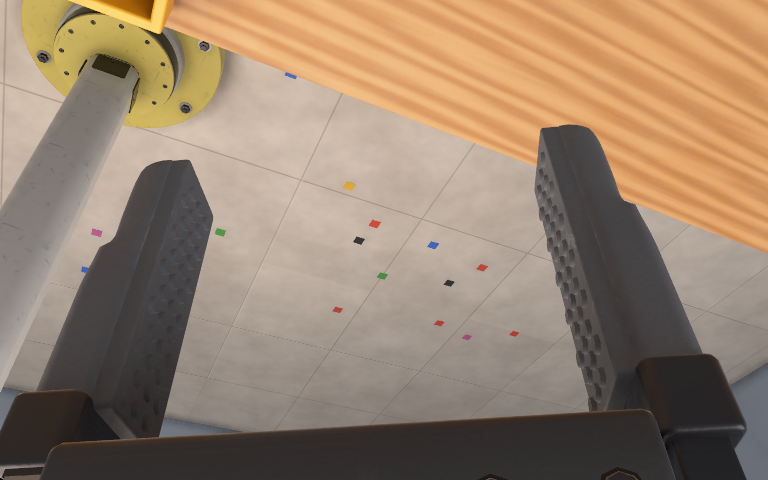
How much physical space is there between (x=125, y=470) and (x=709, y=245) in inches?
72.12

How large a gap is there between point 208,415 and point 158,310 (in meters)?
2.365

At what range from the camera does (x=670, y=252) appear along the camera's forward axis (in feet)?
5.533

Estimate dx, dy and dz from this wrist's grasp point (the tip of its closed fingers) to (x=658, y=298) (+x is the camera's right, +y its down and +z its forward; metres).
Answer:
(0.043, 0.022, -0.040)

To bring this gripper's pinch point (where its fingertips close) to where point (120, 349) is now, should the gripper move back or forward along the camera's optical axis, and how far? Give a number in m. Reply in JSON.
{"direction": "back", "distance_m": 0.035}

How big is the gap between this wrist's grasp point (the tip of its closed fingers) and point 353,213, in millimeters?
1438

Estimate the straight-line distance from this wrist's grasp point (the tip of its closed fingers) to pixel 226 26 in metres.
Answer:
0.349

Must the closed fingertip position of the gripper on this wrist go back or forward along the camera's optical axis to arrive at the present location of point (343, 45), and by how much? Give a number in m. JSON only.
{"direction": "forward", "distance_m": 0.316}

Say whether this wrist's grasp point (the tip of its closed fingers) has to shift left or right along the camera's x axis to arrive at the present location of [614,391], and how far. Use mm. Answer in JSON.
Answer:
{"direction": "right", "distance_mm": 35}

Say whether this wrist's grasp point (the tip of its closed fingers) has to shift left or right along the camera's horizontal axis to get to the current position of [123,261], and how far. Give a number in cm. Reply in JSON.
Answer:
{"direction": "left", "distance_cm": 4.0}

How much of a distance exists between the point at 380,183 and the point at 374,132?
0.150m

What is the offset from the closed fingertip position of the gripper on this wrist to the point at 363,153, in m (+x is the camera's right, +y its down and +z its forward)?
(-0.043, -0.183, 1.299)

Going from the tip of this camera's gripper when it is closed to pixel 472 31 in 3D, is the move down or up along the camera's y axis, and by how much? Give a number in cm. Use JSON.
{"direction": "up", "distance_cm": 13.2}

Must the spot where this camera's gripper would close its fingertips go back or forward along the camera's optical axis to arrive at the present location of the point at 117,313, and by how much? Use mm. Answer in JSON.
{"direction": "back", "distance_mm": 31}

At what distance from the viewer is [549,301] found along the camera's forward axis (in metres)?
1.835

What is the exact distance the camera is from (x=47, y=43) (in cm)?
117.1

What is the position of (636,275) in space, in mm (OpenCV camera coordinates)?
(37, 5, 93)

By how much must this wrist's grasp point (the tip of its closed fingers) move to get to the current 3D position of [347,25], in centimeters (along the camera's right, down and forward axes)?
(-2.2, -13.5, 30.5)

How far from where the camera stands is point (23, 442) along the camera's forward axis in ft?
0.268

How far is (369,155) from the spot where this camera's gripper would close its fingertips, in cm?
131.6
